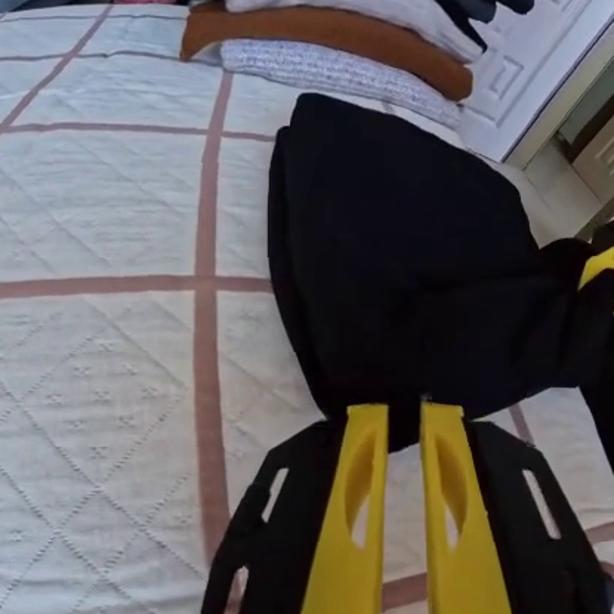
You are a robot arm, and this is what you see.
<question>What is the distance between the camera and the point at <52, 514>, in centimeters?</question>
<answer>Maybe 15.2 cm.</answer>
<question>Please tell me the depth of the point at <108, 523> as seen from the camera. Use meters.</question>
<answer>It's about 0.156 m away.</answer>
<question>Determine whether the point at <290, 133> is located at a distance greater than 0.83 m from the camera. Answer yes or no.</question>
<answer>no</answer>
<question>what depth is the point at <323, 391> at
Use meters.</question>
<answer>About 0.220 m.</answer>
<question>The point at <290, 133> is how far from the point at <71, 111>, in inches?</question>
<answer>8.6 in</answer>
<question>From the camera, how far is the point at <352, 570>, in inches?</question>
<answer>Maybe 2.6 in.</answer>
